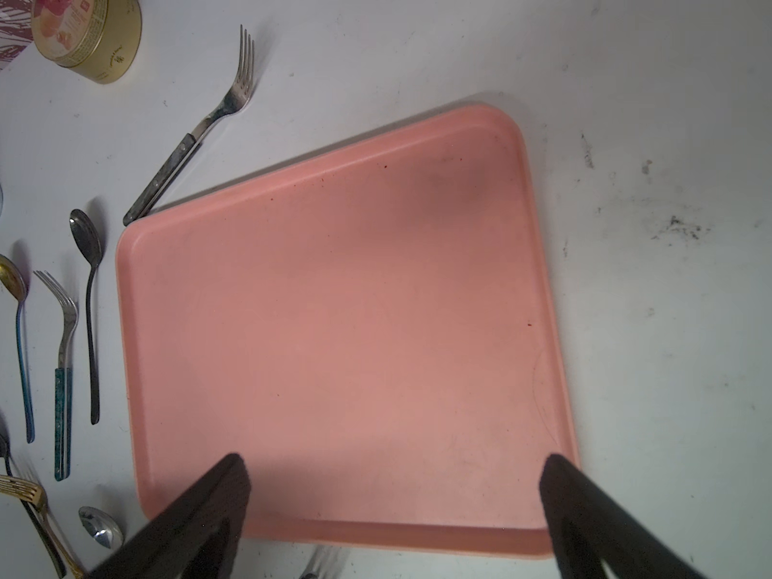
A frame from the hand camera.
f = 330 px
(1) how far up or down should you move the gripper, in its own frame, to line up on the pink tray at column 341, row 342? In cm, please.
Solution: 6.1 cm down
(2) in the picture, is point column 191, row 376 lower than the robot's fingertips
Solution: no
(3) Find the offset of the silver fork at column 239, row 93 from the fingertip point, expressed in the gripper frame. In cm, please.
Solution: 13.9 cm to the left, then 10.2 cm up, then 26.6 cm forward
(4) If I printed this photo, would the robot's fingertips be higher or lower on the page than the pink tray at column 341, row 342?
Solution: lower
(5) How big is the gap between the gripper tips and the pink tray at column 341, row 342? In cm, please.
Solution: 16.2 cm
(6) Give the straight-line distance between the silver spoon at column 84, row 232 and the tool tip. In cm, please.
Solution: 41.2 cm
